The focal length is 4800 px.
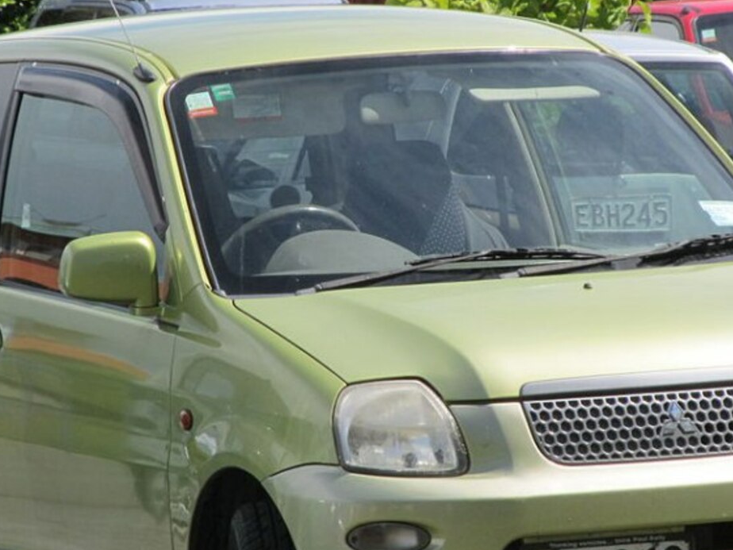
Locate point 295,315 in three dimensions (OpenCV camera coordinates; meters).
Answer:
(-0.16, 0.09, 10.95)

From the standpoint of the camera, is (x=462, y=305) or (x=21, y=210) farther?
(x=21, y=210)

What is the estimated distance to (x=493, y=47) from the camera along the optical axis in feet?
42.4

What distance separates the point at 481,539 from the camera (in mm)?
10114

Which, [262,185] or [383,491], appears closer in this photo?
[383,491]

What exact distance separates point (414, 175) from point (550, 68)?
100cm

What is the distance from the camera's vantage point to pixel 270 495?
10.5m

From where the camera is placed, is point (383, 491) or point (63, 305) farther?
point (63, 305)

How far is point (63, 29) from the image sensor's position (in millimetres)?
13946

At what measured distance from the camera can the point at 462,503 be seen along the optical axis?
10091 mm

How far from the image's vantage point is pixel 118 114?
40.6ft

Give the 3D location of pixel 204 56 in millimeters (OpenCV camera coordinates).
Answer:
(-423, -569, 12521)

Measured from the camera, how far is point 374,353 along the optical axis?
34.4 feet

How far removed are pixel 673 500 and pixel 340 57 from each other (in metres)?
2.65

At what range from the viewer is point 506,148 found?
12585mm

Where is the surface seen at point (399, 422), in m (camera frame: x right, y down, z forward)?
(0.07, 0.32, 10.28)

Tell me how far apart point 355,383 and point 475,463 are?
32cm

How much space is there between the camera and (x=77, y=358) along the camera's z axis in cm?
1189

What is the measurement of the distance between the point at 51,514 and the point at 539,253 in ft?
4.63

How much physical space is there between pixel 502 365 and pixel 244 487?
80cm

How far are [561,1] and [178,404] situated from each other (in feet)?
54.5
